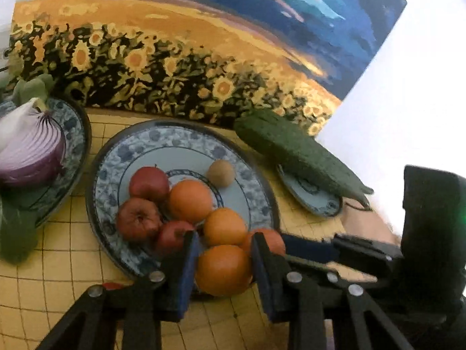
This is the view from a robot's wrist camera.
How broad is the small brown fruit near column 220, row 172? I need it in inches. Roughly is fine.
1 in
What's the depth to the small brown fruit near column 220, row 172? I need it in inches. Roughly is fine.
8 in
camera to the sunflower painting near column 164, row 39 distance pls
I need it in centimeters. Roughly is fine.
17 cm
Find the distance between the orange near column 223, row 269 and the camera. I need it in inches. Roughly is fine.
4 in
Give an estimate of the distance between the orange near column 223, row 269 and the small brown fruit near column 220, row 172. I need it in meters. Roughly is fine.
0.10 m
